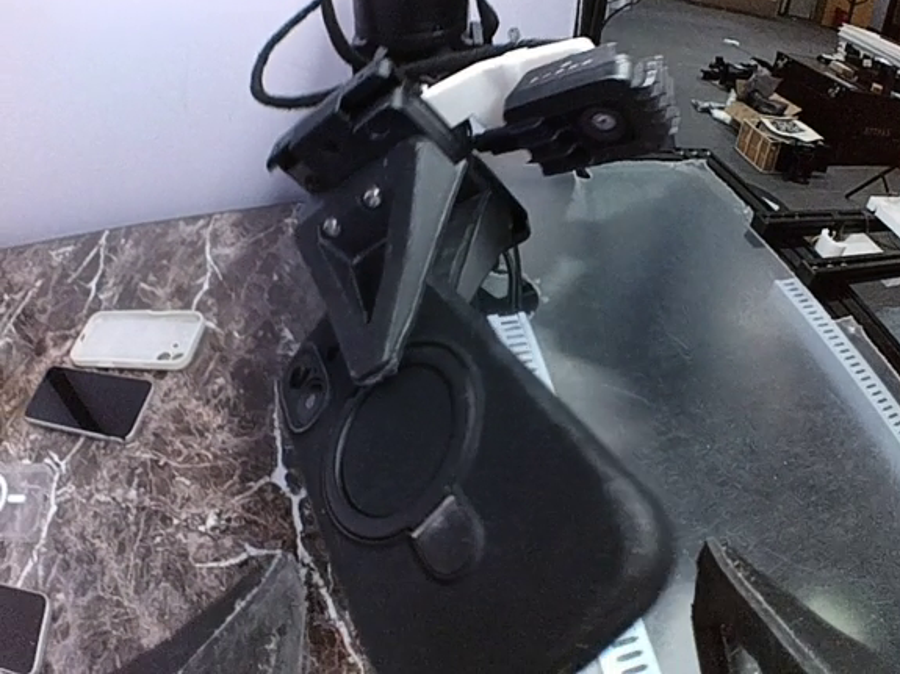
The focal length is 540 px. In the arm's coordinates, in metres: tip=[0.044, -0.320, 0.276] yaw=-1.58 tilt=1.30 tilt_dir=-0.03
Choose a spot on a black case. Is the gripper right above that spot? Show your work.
Black case: pixel (495, 544)
Where the gripper would land: (501, 585)
Offset right in the image ≈ -0.001 m
Offset up in the image ≈ 0.008 m
Image right, in the arm's axes = (cos(yaw), sin(yaw)) = (cos(-1.58), sin(-1.58)) = (-0.009, -1.000)
Image up, in the arm's axes = (-sin(yaw), cos(yaw)) = (1.000, -0.009)
Move = offset right × image right + offset up × image up = -0.001 × (-0.009, -1.000) + 0.008 × (1.000, -0.009) = (0.008, 0.001) m
Goal = tip + move = (0.044, -0.320) + (0.008, 0.001) = (0.052, -0.319) m
Distance to move = √(0.008² + 0.001²) = 0.008 m
Lined up (within 0.02 m)? 0.008 < 0.02, so yes
